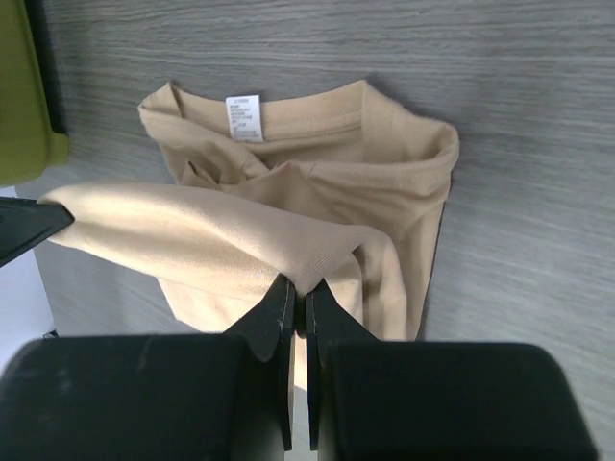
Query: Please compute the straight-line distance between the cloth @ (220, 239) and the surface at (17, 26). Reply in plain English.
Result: approx 13.7in
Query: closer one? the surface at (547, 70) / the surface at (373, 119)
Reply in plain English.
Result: The surface at (547, 70).
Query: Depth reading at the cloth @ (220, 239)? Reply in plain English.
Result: Somewhere near 6.7in.
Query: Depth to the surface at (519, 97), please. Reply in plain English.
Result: Maybe 6.6in.
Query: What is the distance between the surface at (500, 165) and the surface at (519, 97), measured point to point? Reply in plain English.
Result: Roughly 1.2in in a straight line.
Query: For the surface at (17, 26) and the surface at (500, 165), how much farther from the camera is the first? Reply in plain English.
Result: It's 6.5in deeper.
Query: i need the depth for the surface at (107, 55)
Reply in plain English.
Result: 12.8in or so.
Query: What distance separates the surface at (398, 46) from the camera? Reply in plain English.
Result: It's about 7.5in away.
